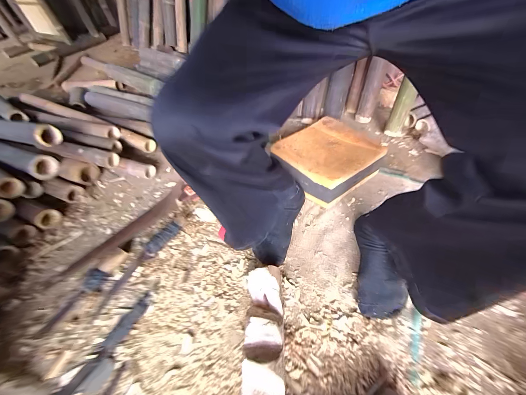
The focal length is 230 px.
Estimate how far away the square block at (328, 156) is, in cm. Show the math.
Opposite edges: (306, 197), (377, 141)
True size across the view ≈ 28.4 cm
Apparent size = √((377 - 306)² + (197 - 141)²) = 90 px
Depth = focal length · true size / apparent size = 230 · 28.4 / 90 = 72.6 cm
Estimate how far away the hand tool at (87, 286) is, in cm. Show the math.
Opposite edges: (35, 334), (130, 247)
True size across the view ≈ 31.8 cm
Apparent size = √((130 - 35)² + (334 - 247)²) = 129 px
Depth = focal length · true size / apparent size = 230 · 31.8 / 129 = 56.7 cm
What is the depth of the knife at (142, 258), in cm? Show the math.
Opposite edges: (184, 218), (99, 306)
True size across the view ≈ 32.0 cm
Apparent size = √((184 - 99)² + (306 - 218)²) = 122 px
Depth = focal length · true size / apparent size = 230 · 32.0 / 122 = 60.3 cm
